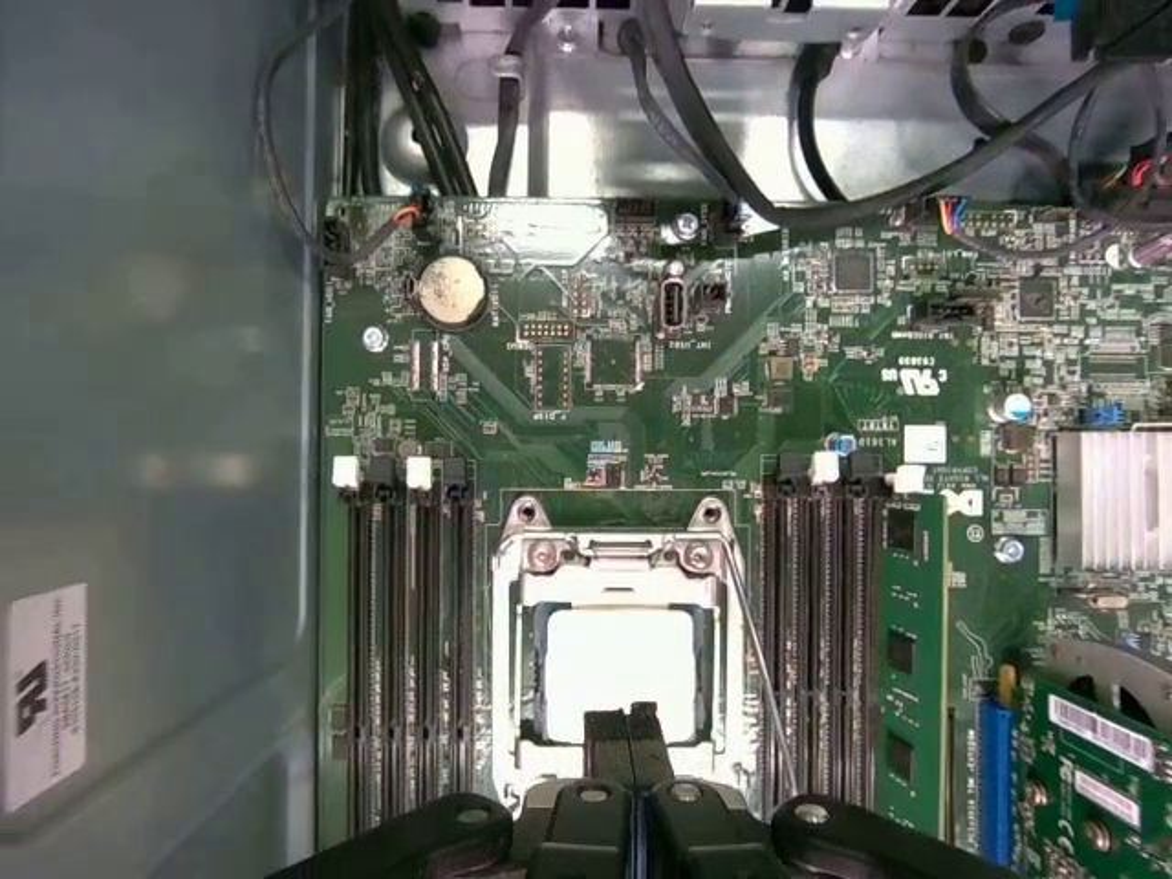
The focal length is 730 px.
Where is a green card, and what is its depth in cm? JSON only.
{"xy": [1099, 749], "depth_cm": 17.6}
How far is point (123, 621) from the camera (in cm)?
12.7
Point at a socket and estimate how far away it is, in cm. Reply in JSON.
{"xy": [726, 669], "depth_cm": 21.8}
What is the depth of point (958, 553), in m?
0.222
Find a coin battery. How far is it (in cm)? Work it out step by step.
Pixel: (447, 288)
Endpoints: (452, 257), (452, 328)
Size in pixels = 328 - 257 = 71 px
True size ≈ 2.1 cm
Distance = focal length * true size / size in pixels = 730 * 2.1 / 71 = 21.6 cm
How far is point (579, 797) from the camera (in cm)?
10.8
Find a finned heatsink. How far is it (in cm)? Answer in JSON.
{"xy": [1108, 493], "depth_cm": 21.4}
